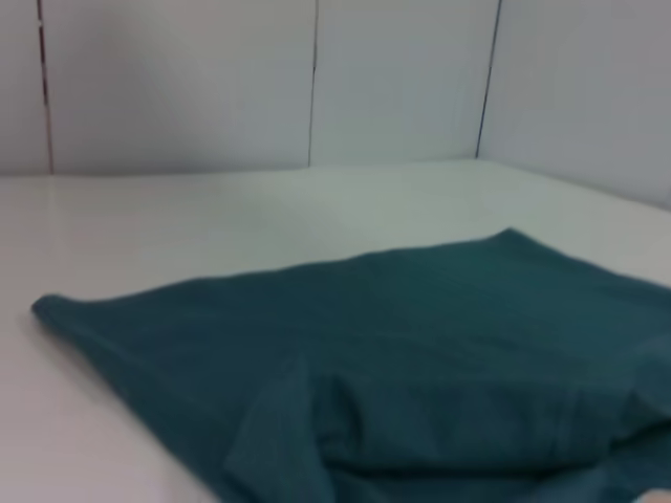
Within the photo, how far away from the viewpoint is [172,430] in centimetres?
35.5

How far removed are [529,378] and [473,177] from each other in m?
0.698

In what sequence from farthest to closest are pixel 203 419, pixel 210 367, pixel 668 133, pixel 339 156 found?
pixel 339 156, pixel 668 133, pixel 210 367, pixel 203 419

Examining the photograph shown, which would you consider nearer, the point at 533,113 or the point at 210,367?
the point at 210,367

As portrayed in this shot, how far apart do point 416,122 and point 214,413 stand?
88.8cm

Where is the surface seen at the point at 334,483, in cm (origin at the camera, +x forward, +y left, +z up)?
(32.2, -0.3, -11.4)

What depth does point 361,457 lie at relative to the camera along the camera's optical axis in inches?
13.34

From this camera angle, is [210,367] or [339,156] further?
[339,156]

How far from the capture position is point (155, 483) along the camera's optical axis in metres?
0.318

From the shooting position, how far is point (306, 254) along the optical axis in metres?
0.655

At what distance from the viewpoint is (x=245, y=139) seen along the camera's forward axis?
3.285 feet

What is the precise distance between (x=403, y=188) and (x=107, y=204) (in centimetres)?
43.4

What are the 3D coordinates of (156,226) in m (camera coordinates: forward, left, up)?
(0.708, 0.189, 0.032)

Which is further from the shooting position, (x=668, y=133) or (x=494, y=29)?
(x=494, y=29)

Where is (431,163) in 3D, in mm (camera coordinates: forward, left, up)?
(1175, -190, 170)

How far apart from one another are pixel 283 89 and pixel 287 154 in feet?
0.340

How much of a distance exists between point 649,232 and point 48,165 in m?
0.806

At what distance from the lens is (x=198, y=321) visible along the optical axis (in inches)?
19.26

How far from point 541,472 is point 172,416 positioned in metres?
0.205

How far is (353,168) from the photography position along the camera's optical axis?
1.094 meters

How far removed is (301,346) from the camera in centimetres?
46.2

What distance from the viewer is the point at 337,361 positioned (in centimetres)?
44.5

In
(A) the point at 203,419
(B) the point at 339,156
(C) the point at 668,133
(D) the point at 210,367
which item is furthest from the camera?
(B) the point at 339,156
